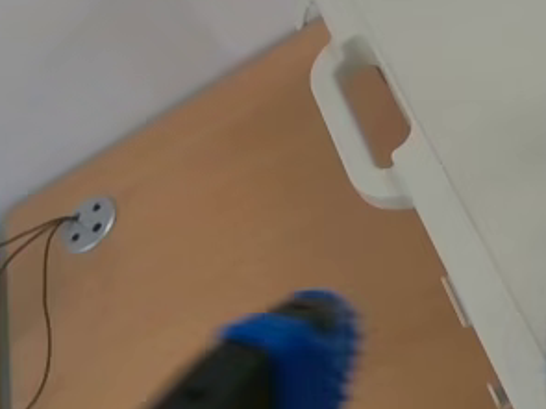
1. Depth to the surface at x=195, y=84, please. Answer in mm.
Roughly 892 millimetres from the viewpoint.
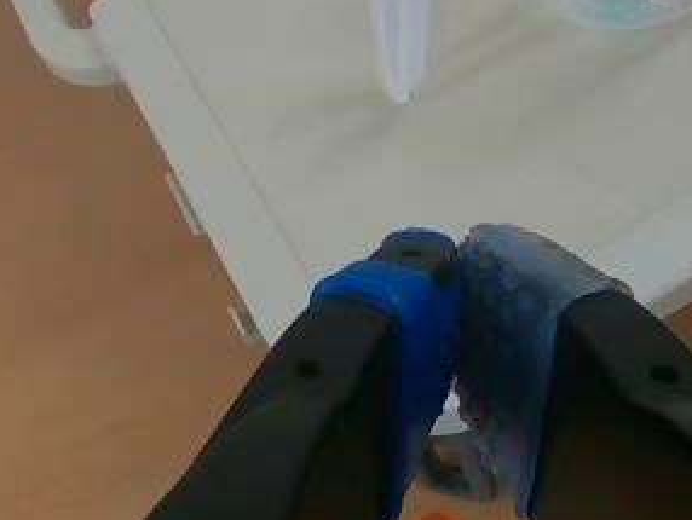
2. Depth to the surface at x=20, y=269, please. Answer in mm.
Roughly 589 millimetres from the viewpoint.
